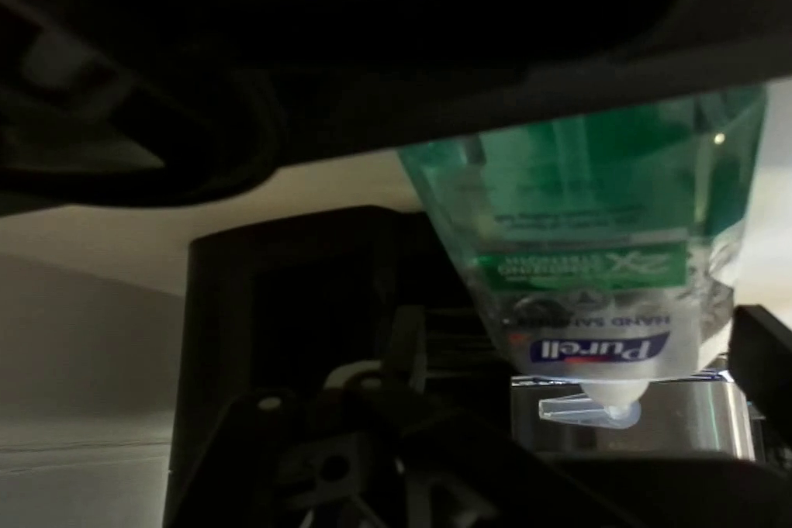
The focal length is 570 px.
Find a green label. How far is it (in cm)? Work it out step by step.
Pixel: (637, 267)
Endpoints: (487, 277), (686, 263)
Span in the image = sqrt((686 - 487)^2 + (277 - 263)^2) = 199 px
Physical span ≈ 4.7 cm
Distance from the camera = focal length * physical span / span in the image = 570 * 4.7 / 199 = 13.5 cm
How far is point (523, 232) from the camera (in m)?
0.129
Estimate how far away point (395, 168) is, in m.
0.198
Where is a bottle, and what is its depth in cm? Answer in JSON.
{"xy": [585, 205], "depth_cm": 12.0}
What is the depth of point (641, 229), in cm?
12.3
